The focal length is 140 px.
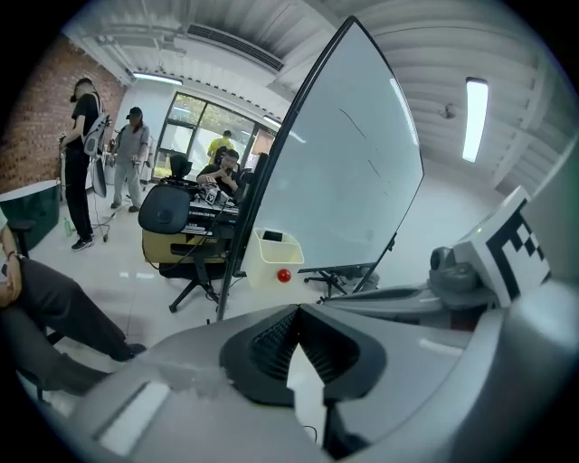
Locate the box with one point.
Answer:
(268,260)

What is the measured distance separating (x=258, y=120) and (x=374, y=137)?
13.914 feet

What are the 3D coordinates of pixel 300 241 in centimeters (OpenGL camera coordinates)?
(3.3, -3.3, -44.2)

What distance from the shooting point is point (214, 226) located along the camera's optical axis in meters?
0.743

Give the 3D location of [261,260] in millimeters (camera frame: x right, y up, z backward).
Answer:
(-60, -59, -269)

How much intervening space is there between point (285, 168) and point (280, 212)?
108 mm

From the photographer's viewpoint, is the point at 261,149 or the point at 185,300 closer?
the point at 185,300

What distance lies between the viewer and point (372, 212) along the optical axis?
0.571m

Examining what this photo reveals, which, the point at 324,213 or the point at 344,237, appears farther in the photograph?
the point at 344,237

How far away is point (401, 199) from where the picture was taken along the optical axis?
685mm

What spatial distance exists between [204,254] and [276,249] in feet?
1.857

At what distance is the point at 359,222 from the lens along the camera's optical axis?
1.827ft

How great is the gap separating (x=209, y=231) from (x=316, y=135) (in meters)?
0.724

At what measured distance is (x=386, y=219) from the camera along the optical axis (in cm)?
69.9

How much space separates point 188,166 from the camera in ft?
2.276

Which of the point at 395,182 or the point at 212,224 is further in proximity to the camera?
the point at 212,224

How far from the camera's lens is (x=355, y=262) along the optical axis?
2.463 ft

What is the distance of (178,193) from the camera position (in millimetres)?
574
